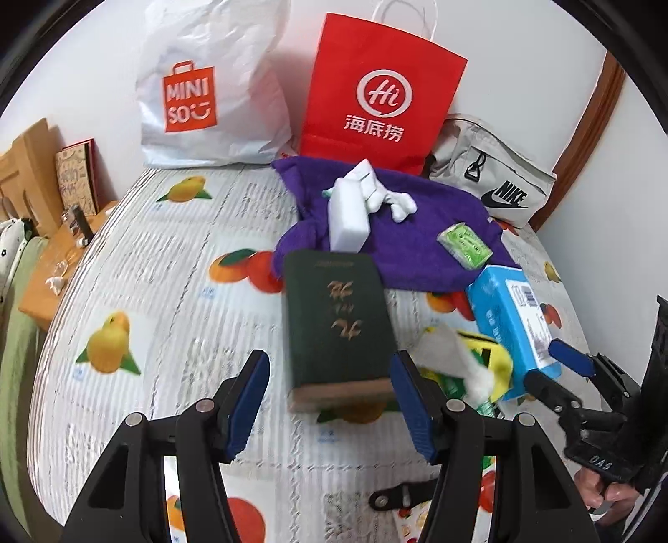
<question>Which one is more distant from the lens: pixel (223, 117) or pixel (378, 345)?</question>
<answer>Pixel (223, 117)</answer>
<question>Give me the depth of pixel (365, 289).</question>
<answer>19.8 centimeters</answer>
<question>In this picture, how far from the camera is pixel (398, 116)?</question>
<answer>33.1 centimeters</answer>
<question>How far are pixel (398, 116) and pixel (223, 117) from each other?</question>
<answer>26.4 centimeters</answer>
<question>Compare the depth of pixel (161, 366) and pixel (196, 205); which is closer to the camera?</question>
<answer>Pixel (161, 366)</answer>
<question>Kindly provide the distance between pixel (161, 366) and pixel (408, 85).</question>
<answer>47.3 centimeters</answer>
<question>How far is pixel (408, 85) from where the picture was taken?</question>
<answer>28.5 centimeters</answer>
